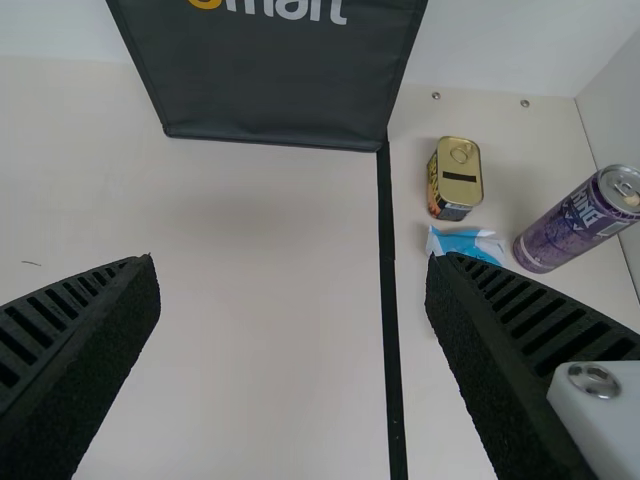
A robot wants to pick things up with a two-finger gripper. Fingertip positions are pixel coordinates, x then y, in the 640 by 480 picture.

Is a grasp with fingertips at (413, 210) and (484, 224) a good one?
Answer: No

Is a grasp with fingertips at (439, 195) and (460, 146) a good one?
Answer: No

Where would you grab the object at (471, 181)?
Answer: [[417, 177], [484, 192]]

